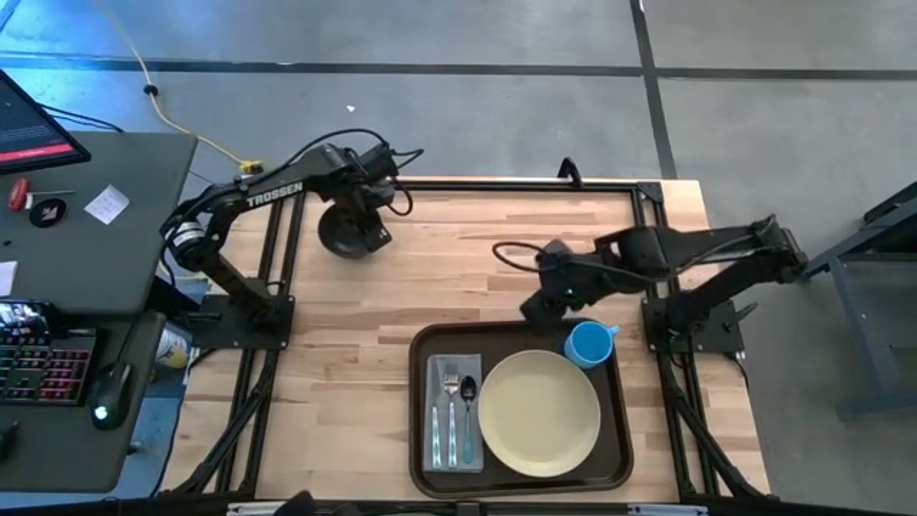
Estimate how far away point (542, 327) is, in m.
0.690
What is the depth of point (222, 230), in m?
0.689
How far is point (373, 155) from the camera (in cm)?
83.0
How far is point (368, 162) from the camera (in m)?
0.829
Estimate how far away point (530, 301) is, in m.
0.700
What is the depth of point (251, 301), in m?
0.892
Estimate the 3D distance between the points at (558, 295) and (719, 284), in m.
0.311
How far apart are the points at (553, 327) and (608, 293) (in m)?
0.099
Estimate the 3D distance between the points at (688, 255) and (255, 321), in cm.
79.8
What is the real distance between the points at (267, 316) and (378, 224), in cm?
30.2
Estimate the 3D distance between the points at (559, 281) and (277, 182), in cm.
45.8
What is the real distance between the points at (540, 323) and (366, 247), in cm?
39.0
